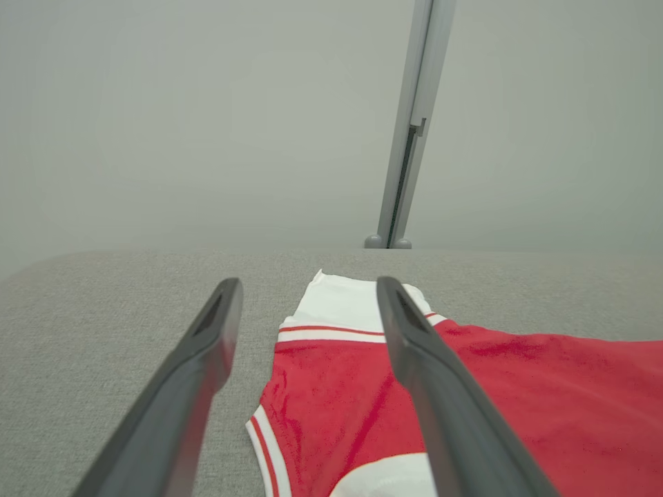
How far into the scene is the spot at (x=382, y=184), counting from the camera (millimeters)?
The spot at (x=382, y=184) sits about 756 millimeters away.
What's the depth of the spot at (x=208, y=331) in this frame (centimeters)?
8 centimeters from the camera.
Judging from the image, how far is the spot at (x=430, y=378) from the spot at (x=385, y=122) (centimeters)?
~69 centimeters
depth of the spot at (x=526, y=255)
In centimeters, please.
51 centimeters or so.
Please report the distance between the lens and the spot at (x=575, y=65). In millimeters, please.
Somewhere near 655 millimeters.
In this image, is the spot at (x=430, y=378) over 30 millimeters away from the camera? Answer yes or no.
Yes
